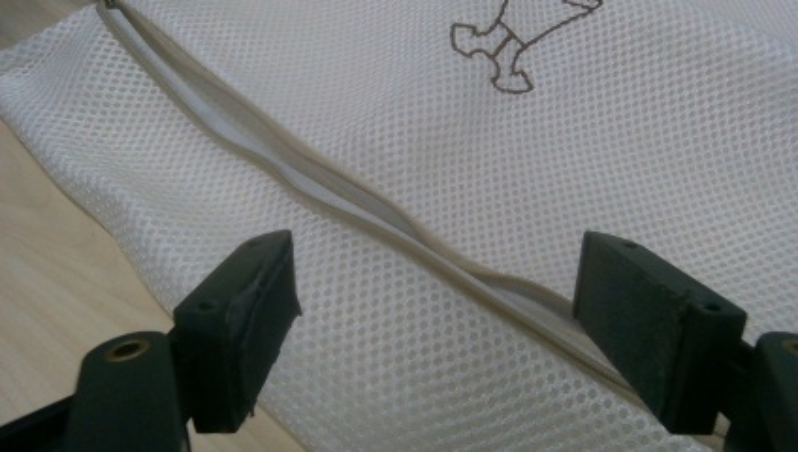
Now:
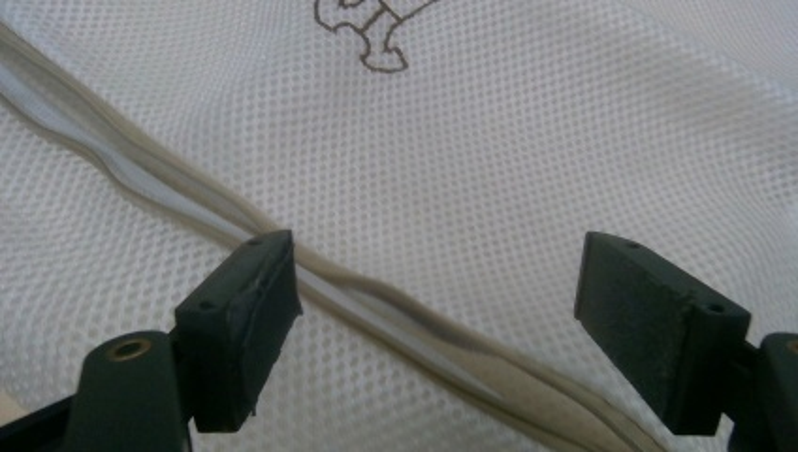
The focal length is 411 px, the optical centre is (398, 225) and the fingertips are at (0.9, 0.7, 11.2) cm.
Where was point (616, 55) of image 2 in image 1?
[738, 75]
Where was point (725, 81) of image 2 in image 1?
out of view
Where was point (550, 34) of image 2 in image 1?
[669, 57]
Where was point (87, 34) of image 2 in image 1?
[254, 63]
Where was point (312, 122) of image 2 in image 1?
[451, 138]
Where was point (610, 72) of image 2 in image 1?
[729, 93]
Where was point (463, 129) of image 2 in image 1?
[585, 145]
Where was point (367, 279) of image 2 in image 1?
[512, 278]
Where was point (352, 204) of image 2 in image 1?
[489, 211]
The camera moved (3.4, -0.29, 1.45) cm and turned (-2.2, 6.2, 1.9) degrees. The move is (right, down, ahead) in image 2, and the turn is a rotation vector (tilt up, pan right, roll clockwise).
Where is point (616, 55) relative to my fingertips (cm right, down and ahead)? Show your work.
Match in image 1: (738, 75)
Lens distortion: small
With the camera's turn undone = (738, 75) rotated by (2.2, -6.2, -1.9) degrees = (668, 59)
Shift in x = 668 - 616 = 52 px
Pixels from centre = 668 - 398 = 270 px
Depth = (focal length · move right - pixels from centre · move ahead) / shift = (411 · 3.4 - 270 · 1.45) / 52 = (1397.4 - 391.5) / 52 = 1005.9 / 52 = 19.3 cm
Right of the camera = (x - centre x) · depth / focal length = (616 - 398) · 19.3 / 411 = 10.2 cm
Down from the camera = (y - centre y) · depth / focal length = (55 - 225) · 19.3 / 411 = -8.0 cm
Offset = (right, down, depth) - fingertips = (10.2, -8.0, 19.3) - (0.9, 0.7, 11.2) = (9.3, -8.7, 8.1) cm
Between the fingers? no
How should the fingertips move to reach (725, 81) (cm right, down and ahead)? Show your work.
Match in image 1: out of view, so can't triangulate
Estimated depth ≈ 19.5 cm
Right of the camera ≈ 15.7 cm
Down from the camera ≈ -6.9 cm
Offset = (right, down, depth) - fingertips = (15.7, -6.9, 19.5) - (0.9, 0.7, 11.2) = (14.8, -7.6, 8.3) cm
Between the fingers? no
